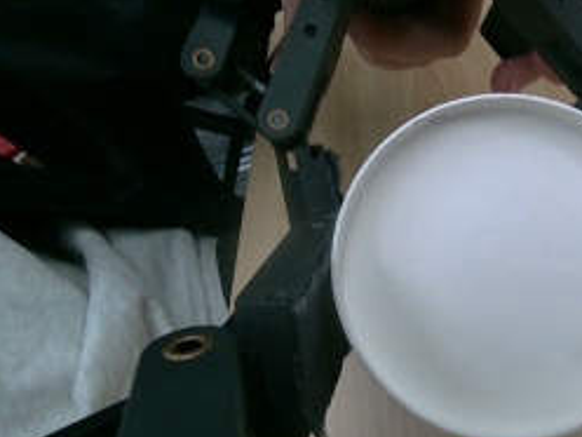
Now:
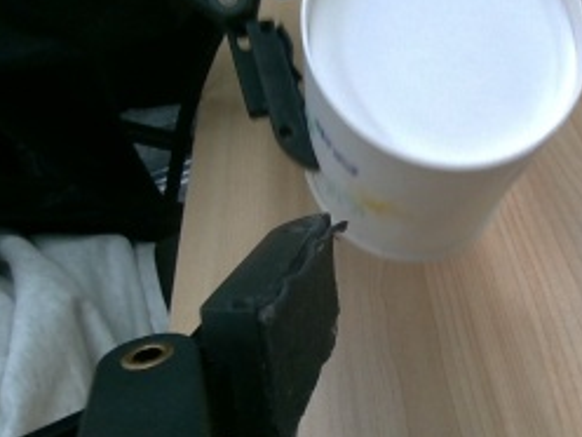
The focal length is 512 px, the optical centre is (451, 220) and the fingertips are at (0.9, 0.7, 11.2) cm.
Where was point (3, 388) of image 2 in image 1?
[77, 383]
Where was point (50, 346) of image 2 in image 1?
[119, 344]
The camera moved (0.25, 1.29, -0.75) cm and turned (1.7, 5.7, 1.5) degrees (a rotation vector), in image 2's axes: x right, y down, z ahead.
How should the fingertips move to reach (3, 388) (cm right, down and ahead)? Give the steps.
Match in image 1: (77, 383)
Lens distortion: small
Corrected for the turn = (77, 383) rotated by (-1.7, -5.7, -1.5) degrees = (-7, 426)
Shift in y = 426 - 388 = 38 px
Pixels from centre = 426 - 220 = 206 px
Depth = (focal length * move down - pixels from centre * move ahead) / shift = (512 * 1.29 - 206 * (-0.75)) / 38 = (660.48 - (-154.5)) / 38 = 814.98 / 38 = 21.4 cm
Right of the camera ~ -18.9 cm
Down from the camera ~ 7.1 cm
From the fingertips = (right, down, depth) - fingertips = (-18.9, 7.1, 21.4) - (0.9, 0.7, 11.2) = (-19.8, 6.4, 10.2) cm
Between the fingers? no
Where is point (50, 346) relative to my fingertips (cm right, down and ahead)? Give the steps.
Match in image 1: (119, 344)
Lens distortion: small
Corrected for the turn = (119, 344) rotated by (-1.7, -5.7, -1.5) degrees = (42, 380)
Shift in y = 380 - 346 = 34 px
Pixels from centre = 380 - 220 = 160 px
Depth = (focal length * move down - pixels from centre * move ahead) / shift = (512 * 1.29 - 160 * (-0.75)) / 34 = (660.48 - (-120)) / 34 = 780.48 / 34 = 23.0 cm
Right of the camera ~ -18.3 cm
Down from the camera ~ 5.7 cm
From the fingertips = (right, down, depth) - fingertips = (-18.3, 5.7, 23.0) - (0.9, 0.7, 11.2) = (-19.2, 5.0, 11.8) cm
Between the fingers? no
